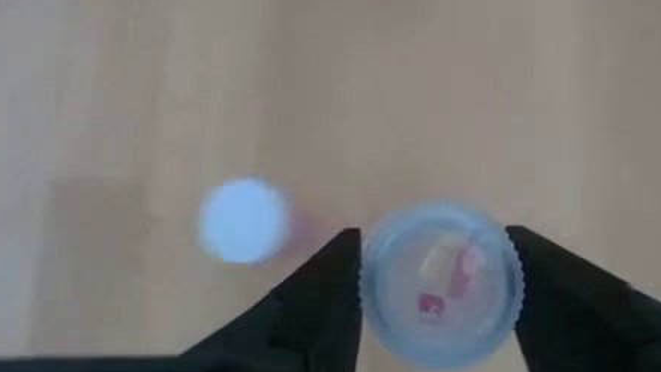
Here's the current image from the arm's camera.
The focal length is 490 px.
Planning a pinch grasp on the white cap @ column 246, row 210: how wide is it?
0.028 m

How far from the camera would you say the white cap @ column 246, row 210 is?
0.152 m

